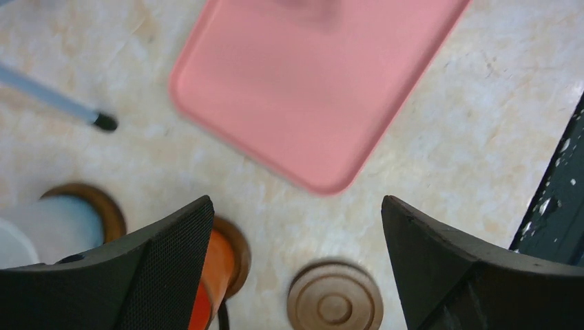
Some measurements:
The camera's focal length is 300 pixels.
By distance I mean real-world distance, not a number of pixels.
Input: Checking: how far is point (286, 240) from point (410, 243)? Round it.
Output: 0.24 m
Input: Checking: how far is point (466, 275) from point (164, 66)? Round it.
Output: 0.33 m
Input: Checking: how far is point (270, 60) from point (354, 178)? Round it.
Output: 0.15 m
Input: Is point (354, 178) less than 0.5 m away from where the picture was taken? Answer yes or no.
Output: yes
